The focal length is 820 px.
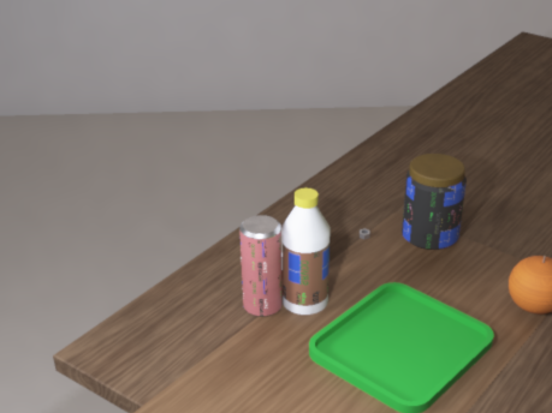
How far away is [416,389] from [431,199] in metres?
0.317

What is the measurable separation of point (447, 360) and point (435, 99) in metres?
0.817

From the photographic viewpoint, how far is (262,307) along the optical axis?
1.097 meters

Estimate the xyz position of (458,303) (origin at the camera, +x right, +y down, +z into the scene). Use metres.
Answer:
(0.254, 0.134, 1.128)

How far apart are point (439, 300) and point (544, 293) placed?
0.145 m

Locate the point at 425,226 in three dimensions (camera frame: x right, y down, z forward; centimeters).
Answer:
(22.2, 2.9, 121.6)

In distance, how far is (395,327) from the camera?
108.2 cm

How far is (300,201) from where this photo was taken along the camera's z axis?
1041 millimetres

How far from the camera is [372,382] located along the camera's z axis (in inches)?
38.48

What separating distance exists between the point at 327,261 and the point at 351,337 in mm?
107

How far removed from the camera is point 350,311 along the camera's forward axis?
109.4 centimetres

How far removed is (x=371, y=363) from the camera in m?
1.023

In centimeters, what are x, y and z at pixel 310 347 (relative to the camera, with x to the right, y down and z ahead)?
(4.4, 17.9, 103.4)

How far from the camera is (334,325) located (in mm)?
1071

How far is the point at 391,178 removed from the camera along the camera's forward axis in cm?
143.2

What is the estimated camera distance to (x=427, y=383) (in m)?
0.989
